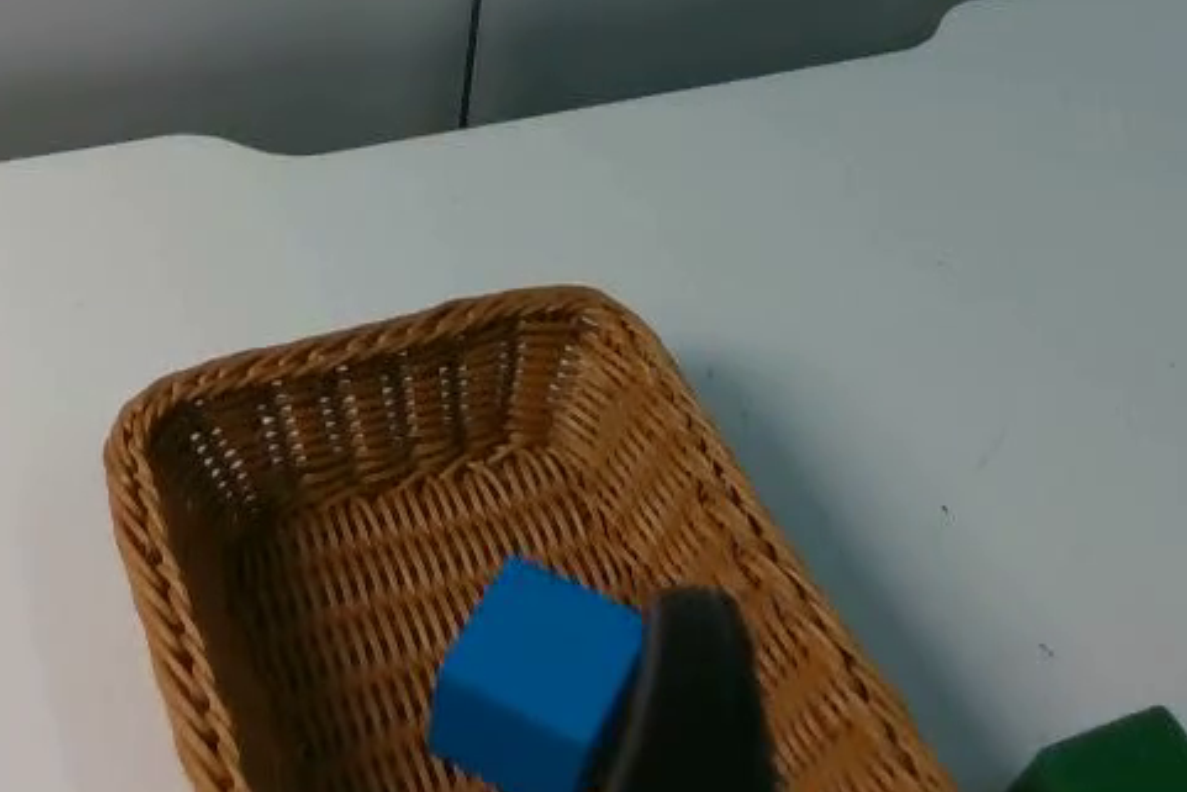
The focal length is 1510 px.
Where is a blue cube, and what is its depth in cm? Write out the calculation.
Location: (529, 687)
Edge pixels: (449, 646), (606, 718)
Apparent size = √((606 - 449)² + (718 - 646)²) = 173 px
Real size ≈ 5.2 cm
Depth = focal length · real size / apparent size = 1510 · 5.2 / 173 = 45.4 cm
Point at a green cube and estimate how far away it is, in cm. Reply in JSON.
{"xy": [1116, 780], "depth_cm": 46.7}
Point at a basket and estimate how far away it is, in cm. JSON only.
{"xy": [378, 341], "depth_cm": 54.3}
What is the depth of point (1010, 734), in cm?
53.2
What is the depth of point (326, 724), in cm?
50.0
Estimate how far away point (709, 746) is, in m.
0.091
